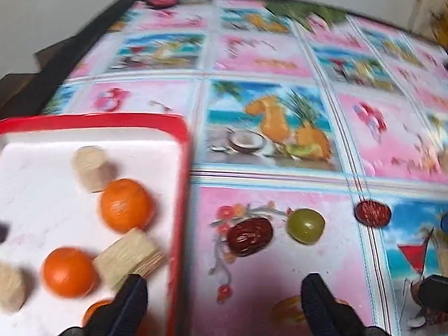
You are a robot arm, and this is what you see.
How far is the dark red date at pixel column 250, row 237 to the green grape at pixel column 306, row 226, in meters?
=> about 0.04 meters
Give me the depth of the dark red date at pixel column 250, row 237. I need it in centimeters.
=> about 18 centimeters
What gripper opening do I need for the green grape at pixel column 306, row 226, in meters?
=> about 0.03 meters
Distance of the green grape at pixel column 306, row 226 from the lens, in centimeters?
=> about 18 centimeters
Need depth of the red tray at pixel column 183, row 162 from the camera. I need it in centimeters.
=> about 19 centimeters
